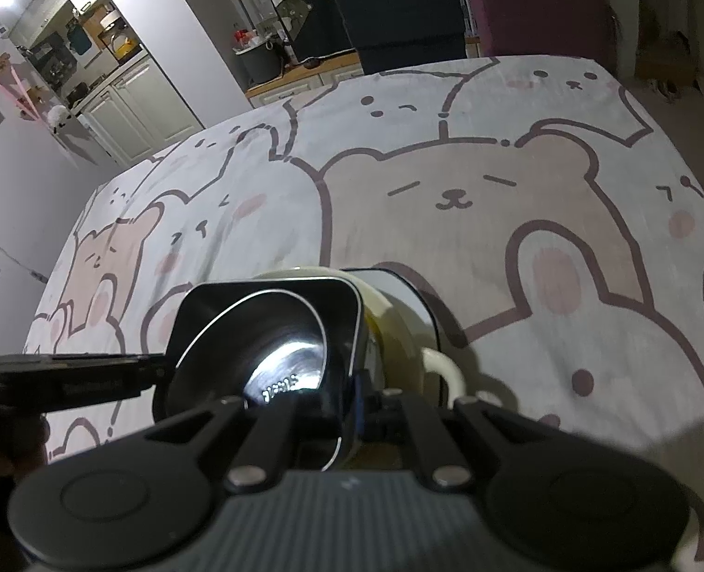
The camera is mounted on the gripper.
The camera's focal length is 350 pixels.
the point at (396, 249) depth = 31.2cm
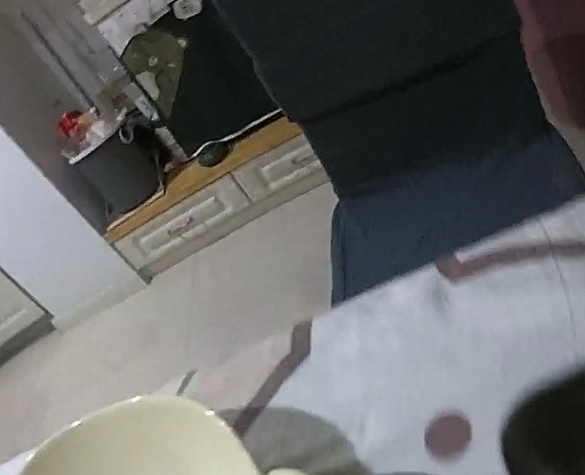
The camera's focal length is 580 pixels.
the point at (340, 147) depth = 87.7cm
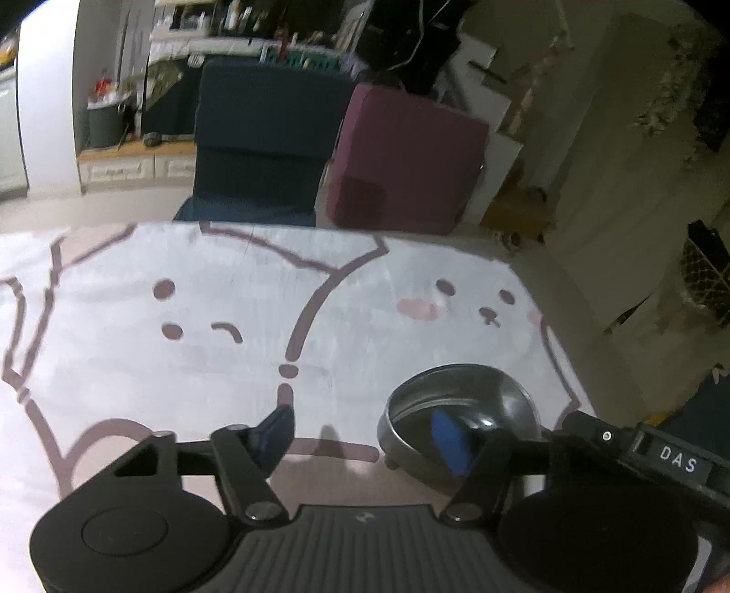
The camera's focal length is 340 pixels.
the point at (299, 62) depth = 119.8cm
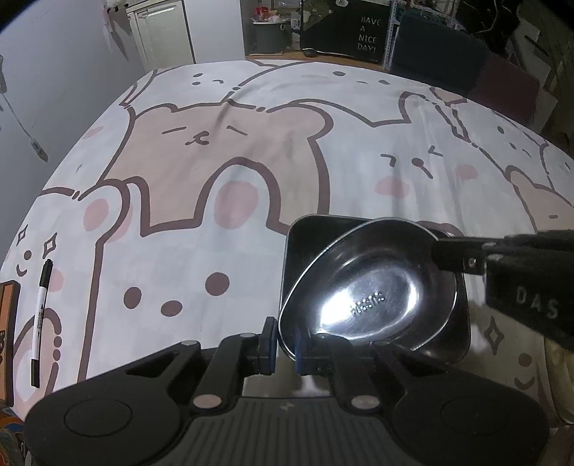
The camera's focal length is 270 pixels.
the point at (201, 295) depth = 21.6cm
